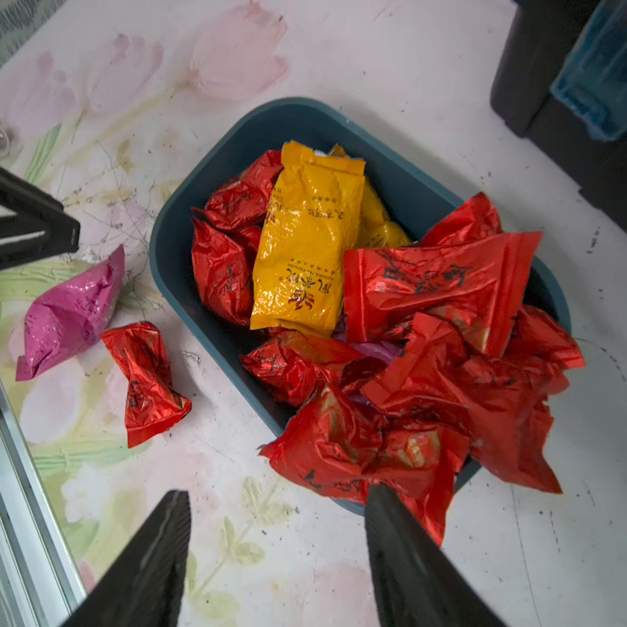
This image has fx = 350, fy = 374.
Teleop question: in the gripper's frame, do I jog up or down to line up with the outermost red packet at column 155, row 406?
In the gripper's frame, pointing straight at the outermost red packet at column 155, row 406 requires the gripper to move down.
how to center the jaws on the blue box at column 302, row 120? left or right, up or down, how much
Relative to where the gripper currently aims, the blue box lies 1 in to the right and 3 in up.
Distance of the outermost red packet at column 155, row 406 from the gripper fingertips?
Measured from the fingertips, the outermost red packet at column 155, row 406 is 8 in away.
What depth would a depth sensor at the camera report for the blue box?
The depth at the blue box is 10 in.
